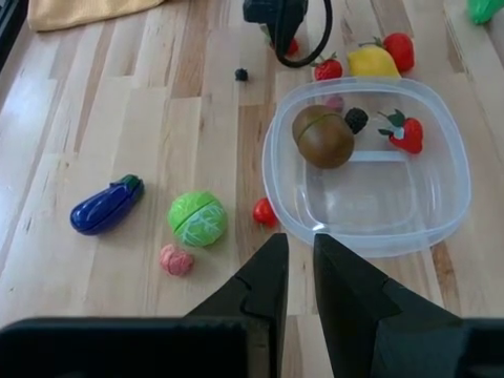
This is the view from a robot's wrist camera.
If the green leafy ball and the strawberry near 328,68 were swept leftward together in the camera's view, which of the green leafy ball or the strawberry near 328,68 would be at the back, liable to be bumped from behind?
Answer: the strawberry
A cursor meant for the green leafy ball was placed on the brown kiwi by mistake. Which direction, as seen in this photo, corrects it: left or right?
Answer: left
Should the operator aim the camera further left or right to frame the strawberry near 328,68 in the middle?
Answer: right
